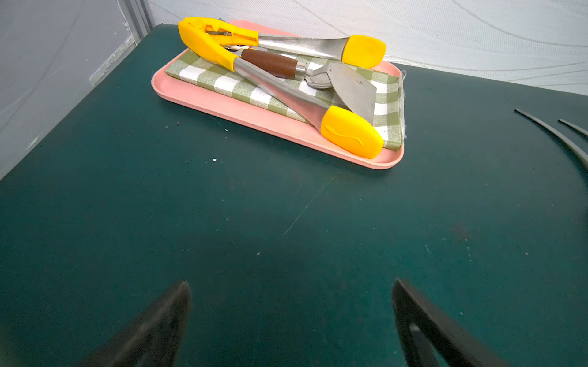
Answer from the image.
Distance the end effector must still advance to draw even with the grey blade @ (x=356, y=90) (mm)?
218 mm
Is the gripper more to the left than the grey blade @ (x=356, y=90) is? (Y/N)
Y
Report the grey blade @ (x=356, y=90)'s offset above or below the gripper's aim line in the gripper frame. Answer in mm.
63 mm up
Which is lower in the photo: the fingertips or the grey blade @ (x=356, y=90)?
the fingertips
